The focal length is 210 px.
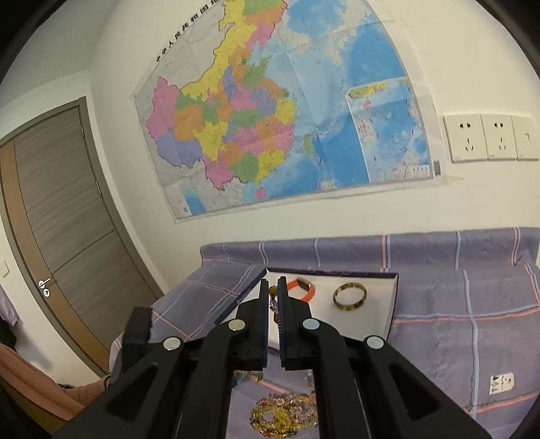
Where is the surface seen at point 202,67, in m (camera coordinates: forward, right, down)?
(0.405, -0.187, -0.452)

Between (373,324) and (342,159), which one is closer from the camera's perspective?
(373,324)

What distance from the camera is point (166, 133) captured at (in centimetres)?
60.7

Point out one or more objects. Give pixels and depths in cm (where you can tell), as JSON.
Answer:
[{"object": "bangle", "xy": [349, 295]}, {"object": "watch", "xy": [307, 287], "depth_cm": 38.8}, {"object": "wall map", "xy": [270, 111], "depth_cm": 39.6}, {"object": "door", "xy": [57, 220]}]

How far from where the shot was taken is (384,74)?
0.793 feet

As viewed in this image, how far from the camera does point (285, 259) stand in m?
0.548

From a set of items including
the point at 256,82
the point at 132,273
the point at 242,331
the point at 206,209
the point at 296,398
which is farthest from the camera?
the point at 132,273

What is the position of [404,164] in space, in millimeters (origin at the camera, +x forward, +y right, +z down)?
(311, 247, -128)

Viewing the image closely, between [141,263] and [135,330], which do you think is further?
[141,263]

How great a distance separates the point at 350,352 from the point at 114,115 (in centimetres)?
136.5

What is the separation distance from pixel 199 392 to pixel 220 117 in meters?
0.560

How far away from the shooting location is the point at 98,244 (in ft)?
3.491

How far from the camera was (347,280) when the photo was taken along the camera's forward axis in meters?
0.363

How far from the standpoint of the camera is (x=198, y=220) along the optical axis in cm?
74.3

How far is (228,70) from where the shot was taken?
0.382 meters

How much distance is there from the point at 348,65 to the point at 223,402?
44.7 cm

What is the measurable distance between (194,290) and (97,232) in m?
1.134

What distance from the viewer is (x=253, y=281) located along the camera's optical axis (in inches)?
17.81
